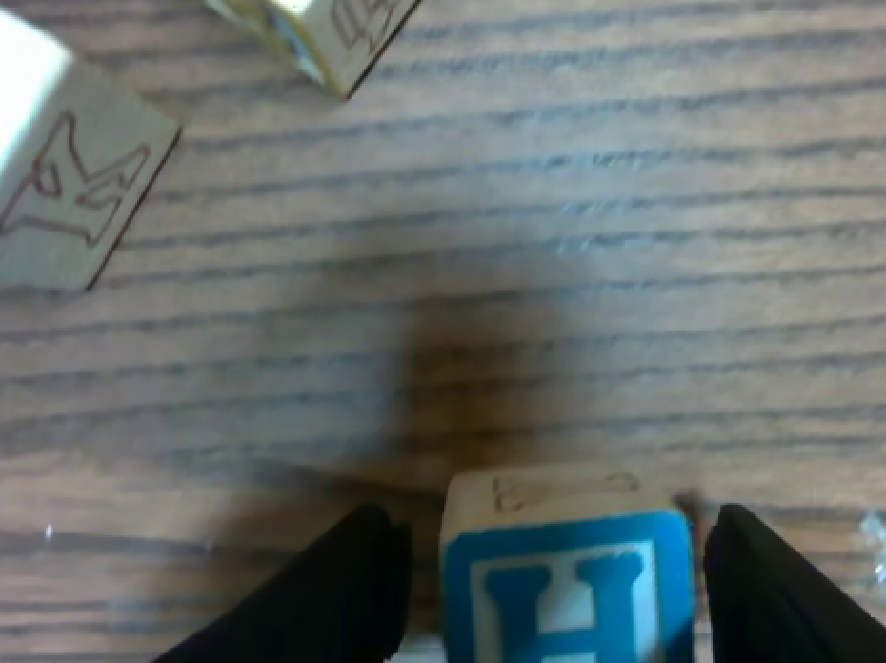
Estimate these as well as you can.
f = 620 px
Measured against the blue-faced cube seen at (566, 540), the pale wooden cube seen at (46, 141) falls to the left in the image.
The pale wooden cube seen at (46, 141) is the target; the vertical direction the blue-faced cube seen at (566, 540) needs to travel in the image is up.
